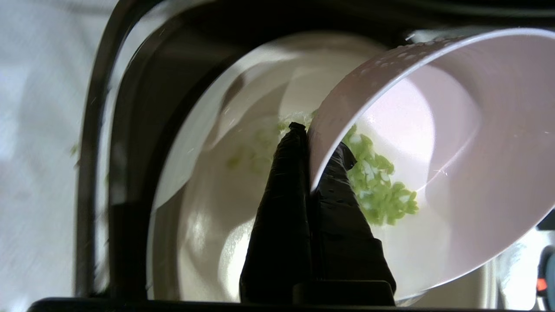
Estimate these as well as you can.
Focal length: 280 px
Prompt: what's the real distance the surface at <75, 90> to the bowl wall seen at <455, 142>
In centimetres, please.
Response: Roughly 28.9 centimetres in a straight line.

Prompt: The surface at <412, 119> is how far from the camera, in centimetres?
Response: That's 15.0 centimetres.

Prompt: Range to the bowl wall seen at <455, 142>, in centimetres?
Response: Depth: 15.3 centimetres.

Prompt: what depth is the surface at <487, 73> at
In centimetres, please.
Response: It's about 12.8 centimetres away.

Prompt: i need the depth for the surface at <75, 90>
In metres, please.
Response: Roughly 0.241 metres from the viewpoint.

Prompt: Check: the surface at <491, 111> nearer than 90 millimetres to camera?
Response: no

